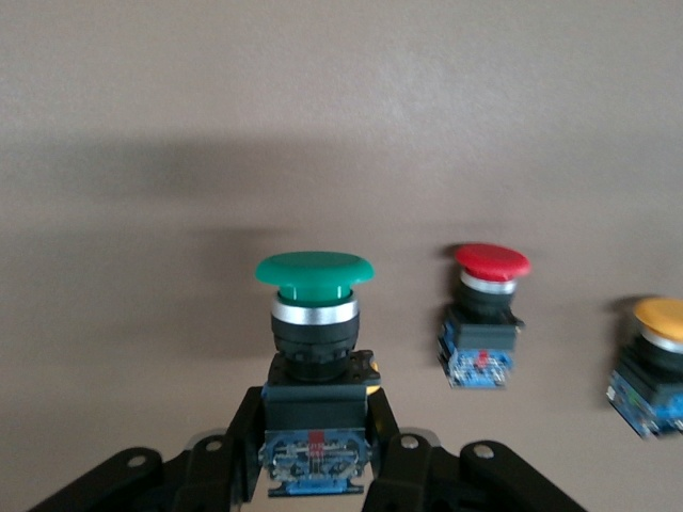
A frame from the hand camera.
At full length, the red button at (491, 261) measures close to 37 millimeters.
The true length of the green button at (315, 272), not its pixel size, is 38 millimeters.
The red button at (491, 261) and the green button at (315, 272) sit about 121 millimeters from each other.
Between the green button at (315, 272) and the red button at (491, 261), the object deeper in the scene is the red button.
